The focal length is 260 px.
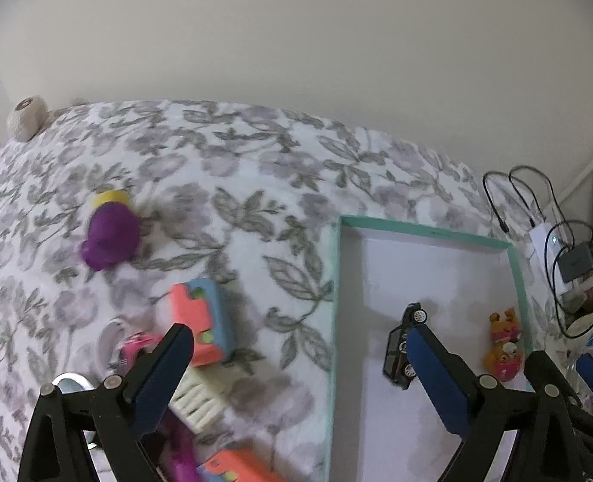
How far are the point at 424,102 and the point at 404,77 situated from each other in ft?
0.166

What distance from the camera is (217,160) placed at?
0.287 m

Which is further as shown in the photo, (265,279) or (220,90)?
(220,90)

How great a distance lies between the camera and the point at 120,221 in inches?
7.63

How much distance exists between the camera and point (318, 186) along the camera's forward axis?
28.2cm

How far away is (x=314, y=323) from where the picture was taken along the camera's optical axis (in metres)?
0.214

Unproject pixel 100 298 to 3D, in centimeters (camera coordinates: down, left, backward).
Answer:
(5.3, 19.1, -20.0)

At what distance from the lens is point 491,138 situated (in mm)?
328

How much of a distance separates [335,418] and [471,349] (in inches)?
6.00

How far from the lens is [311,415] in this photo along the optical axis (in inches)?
6.88

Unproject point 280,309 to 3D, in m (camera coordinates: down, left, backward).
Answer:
(0.058, 0.014, -0.217)

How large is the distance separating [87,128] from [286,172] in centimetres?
38.2

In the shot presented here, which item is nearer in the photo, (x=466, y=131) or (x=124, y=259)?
(x=124, y=259)

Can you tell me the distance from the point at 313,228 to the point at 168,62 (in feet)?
1.249

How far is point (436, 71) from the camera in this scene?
0.907ft

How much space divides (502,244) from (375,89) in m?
0.274

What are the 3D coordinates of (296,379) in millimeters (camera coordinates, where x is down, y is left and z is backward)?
(110, 0, -189)

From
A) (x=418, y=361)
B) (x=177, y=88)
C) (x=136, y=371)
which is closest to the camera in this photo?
(x=136, y=371)

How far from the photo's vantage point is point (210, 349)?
0.177 metres

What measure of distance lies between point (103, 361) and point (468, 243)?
0.380 meters

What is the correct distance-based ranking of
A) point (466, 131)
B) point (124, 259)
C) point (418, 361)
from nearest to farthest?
point (418, 361)
point (124, 259)
point (466, 131)

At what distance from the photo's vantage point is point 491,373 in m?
0.181

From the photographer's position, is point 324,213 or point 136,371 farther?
point 324,213
